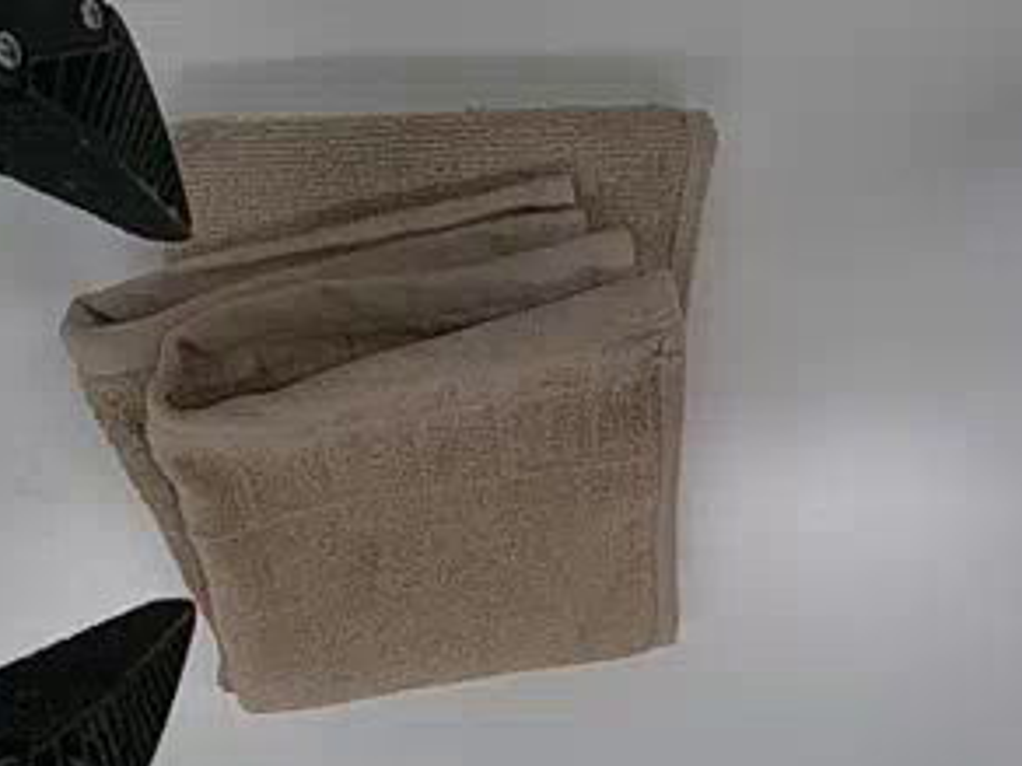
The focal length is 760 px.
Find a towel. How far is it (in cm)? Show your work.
Pixel: (379, 379)
Edges: (98, 419), (679, 403)
Apparent size = √((679 − 98)² + (419 − 403)²) = 581 px
Physical size ≈ 19.3 cm
Distance = focal length × physical size ÷ apparent size = 760 × 19.3 ÷ 581 = 25.2 cm
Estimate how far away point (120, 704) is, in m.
0.142
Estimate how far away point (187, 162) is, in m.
0.230
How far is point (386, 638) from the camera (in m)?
0.286
